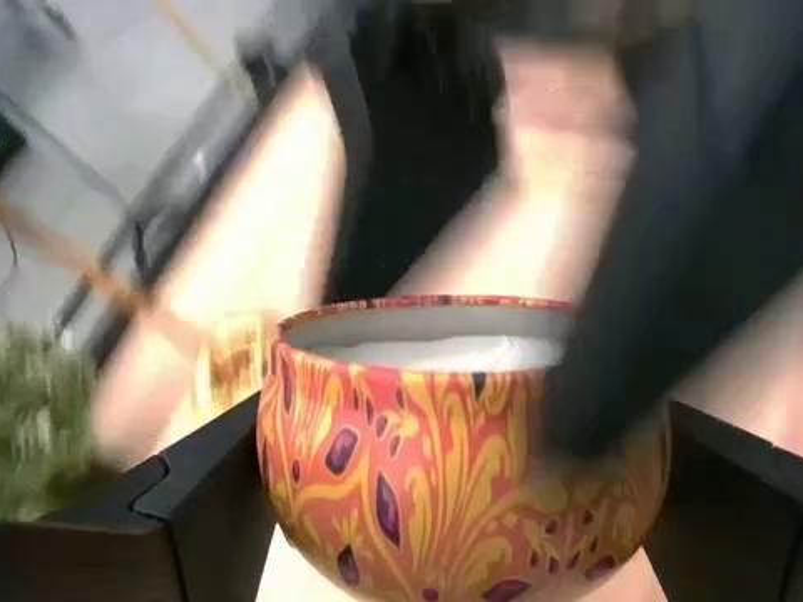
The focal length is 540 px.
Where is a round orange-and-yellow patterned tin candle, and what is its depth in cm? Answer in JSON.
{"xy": [452, 452], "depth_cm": 6.1}
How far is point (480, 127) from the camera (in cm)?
13.6
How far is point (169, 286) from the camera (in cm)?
53.7
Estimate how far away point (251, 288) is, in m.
0.508
